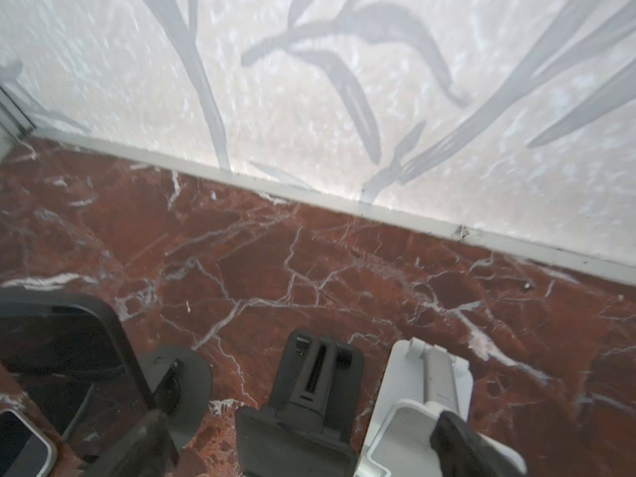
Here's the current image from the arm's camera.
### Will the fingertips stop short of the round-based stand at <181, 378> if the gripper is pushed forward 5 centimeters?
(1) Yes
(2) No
(1) Yes

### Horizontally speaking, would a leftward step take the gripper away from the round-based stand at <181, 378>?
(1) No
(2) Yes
(1) No

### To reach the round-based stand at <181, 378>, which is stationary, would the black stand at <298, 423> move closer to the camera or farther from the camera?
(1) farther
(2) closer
(1) farther

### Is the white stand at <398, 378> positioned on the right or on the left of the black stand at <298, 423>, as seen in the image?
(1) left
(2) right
(2) right

